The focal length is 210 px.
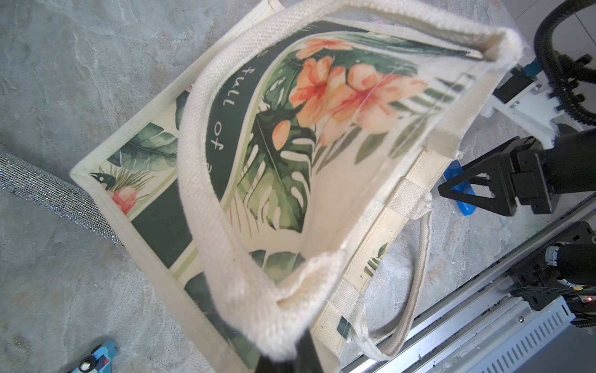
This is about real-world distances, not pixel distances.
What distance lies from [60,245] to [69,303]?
0.07m

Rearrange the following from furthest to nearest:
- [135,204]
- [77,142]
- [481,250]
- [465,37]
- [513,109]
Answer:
[481,250], [77,142], [513,109], [135,204], [465,37]

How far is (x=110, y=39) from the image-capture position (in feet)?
1.08

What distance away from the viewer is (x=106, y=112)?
308mm

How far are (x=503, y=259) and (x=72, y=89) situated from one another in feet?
2.47

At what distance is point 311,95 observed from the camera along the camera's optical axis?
0.375 ft

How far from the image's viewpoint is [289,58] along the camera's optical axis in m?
0.14

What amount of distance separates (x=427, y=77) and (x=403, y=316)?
13.65 inches

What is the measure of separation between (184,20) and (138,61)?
0.335ft

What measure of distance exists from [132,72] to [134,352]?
373mm

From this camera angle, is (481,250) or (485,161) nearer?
(485,161)

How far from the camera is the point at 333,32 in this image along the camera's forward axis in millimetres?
139

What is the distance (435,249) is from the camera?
354mm

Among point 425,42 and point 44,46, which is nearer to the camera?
point 425,42

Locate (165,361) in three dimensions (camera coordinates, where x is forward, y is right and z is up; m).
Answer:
(0.264, -0.158, -0.198)

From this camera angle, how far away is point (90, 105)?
0.31 meters

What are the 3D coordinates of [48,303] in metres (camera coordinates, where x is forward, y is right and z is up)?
(0.256, -0.299, -0.125)

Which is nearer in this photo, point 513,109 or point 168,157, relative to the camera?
point 168,157

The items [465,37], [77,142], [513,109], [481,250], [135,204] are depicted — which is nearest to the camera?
[465,37]

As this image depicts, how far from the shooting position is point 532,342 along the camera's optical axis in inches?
13.71

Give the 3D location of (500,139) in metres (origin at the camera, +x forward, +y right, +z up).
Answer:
(0.417, 0.423, 0.105)

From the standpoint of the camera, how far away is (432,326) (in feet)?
1.08

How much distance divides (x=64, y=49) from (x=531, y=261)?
2.711 feet
